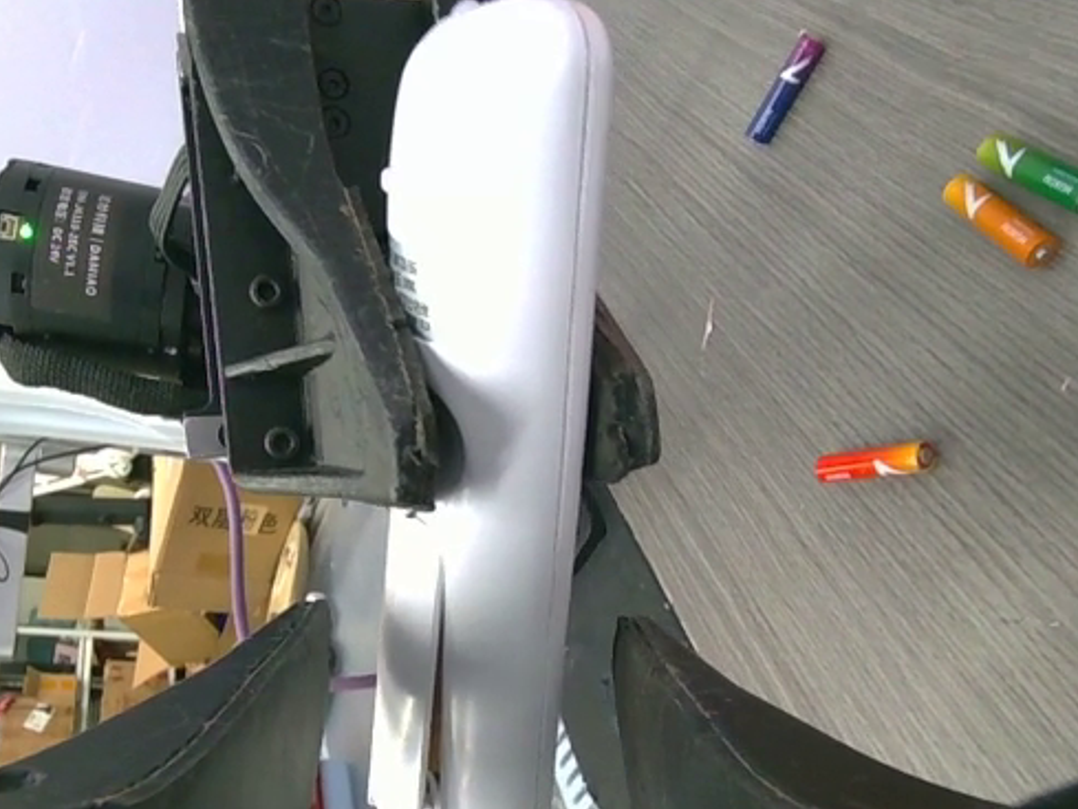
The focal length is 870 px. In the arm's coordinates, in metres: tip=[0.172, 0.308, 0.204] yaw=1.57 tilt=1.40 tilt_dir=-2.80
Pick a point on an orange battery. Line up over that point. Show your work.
Orange battery: pixel (971, 199)
Spot straight below the gripper: (469, 621)
Gap right in the image ~ 0.003 m
Gap up in the image ~ 0.152 m
Image right, in the arm's axes = (cos(yaw), sin(yaw)) = (cos(1.57), sin(1.57)) = (0.001, 1.000)
Image up, in the arm's axes = (-sin(yaw), cos(yaw)) = (-1.000, 0.001)
Move = gap right * image right + gap up * image up = 0.003 * (0.001, 1.000) + 0.152 * (-1.000, 0.001) = (-0.152, 0.003) m
New position = tip + move = (0.172, 0.308) + (-0.152, 0.003) = (0.020, 0.311) m
Distance to move = sqrt((-0.152)**2 + 0.003**2) = 0.152 m
Already lined up (within 0.02 m)? 0.152 >= 0.02, so no
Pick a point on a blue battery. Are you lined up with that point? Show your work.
Blue battery: pixel (807, 49)
Spot straight below the gripper: (469, 621)
Gap right in the image ~ -0.047 m (measured in the arm's xy plane; from this camera angle, the point appears right of the landing spot)
Gap up in the image ~ 0.259 m
Image right, in the arm's axes = (cos(yaw), sin(yaw)) = (cos(1.57), sin(1.57)) = (0.001, 1.000)
Image up, in the arm's axes = (-sin(yaw), cos(yaw)) = (-1.000, 0.001)
Move = gap right * image right + gap up * image up = -0.047 * (0.001, 1.000) + 0.259 * (-1.000, 0.001) = (-0.259, -0.047) m
New position = tip + move = (0.172, 0.308) + (-0.259, -0.047) = (-0.087, 0.261) m
Distance to move = sqrt((-0.259)**2 + (-0.047)**2) = 0.263 m
Lined up (within 0.02 m)? 0.263 >= 0.02, so no
